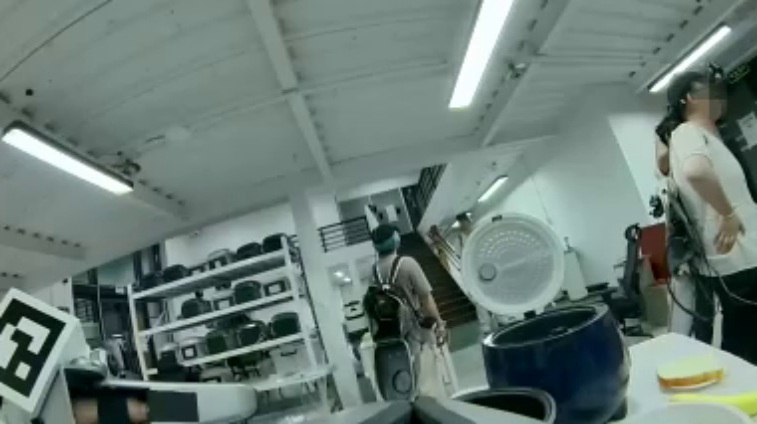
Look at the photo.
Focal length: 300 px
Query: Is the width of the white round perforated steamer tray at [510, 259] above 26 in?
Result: no
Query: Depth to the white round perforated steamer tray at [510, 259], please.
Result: 30.1 in
